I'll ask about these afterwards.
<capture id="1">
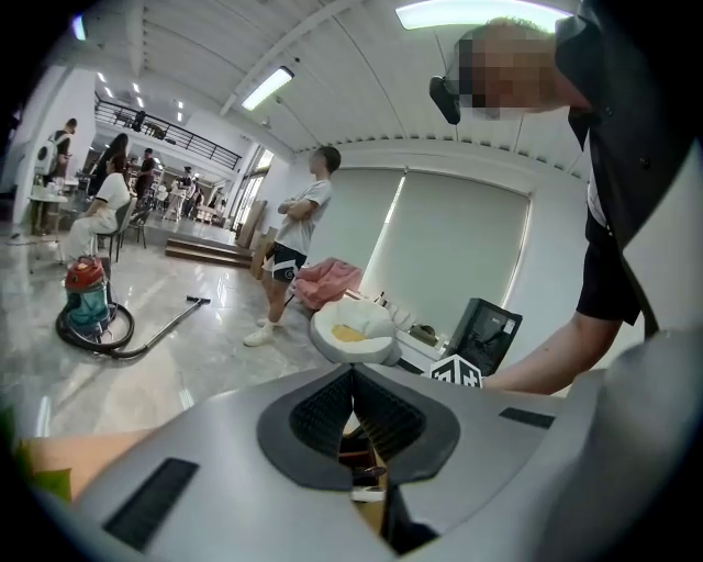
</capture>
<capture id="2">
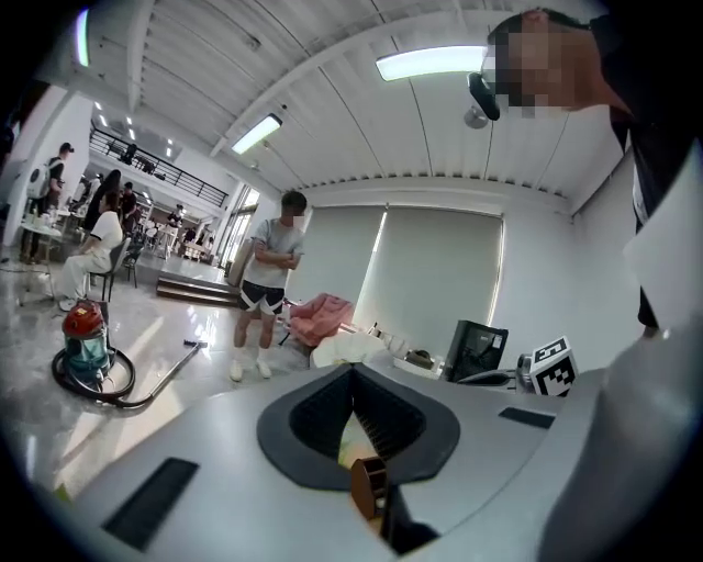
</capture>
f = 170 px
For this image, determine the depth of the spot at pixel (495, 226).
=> 1.76 meters
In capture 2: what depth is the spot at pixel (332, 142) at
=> 1.90 meters
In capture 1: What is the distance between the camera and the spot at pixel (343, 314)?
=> 1.92 meters
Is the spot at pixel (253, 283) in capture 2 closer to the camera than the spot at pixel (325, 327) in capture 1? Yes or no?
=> yes
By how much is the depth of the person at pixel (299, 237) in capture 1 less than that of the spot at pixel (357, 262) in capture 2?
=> 1.41 meters
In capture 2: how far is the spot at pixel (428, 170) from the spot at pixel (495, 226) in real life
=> 1.21 meters
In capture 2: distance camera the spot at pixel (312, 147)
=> 2.07 meters
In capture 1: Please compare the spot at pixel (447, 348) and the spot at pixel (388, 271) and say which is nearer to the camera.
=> the spot at pixel (447, 348)
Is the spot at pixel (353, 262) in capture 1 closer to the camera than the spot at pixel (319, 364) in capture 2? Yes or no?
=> no
